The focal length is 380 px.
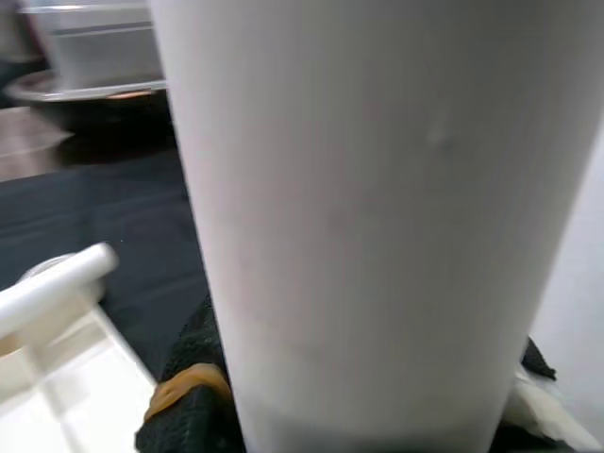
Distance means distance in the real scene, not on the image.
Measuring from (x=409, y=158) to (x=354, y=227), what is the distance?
0.01 meters

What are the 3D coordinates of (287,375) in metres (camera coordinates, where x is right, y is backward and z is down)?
(-0.003, -0.058, 0.023)

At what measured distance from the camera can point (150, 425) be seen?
0.06m

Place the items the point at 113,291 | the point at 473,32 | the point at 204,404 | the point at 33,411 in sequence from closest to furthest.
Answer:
the point at 473,32
the point at 204,404
the point at 33,411
the point at 113,291

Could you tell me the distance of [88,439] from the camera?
0.21 meters

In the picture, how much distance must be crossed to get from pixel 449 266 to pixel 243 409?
42 millimetres

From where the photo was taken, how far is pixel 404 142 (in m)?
0.04

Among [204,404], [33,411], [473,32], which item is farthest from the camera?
[33,411]

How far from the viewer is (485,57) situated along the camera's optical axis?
0.04m

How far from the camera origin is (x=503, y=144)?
0.04 m

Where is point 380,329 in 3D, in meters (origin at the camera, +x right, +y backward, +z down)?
(0.010, -0.051, 0.014)

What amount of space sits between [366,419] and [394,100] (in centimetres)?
4.9

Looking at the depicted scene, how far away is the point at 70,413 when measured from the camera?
0.22 metres

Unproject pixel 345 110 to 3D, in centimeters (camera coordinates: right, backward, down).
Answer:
(0.4, -4.0, -1.2)

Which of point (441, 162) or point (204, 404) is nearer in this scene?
point (441, 162)

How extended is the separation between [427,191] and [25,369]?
299mm

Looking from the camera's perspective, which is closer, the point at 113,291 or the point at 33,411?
the point at 33,411

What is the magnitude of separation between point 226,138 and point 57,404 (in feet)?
0.84

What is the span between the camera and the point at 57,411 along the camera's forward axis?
0.22 metres

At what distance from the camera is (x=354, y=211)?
4.4 cm

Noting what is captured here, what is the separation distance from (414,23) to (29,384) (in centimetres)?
29.9

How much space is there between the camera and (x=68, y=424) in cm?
21.4

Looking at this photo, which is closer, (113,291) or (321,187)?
(321,187)
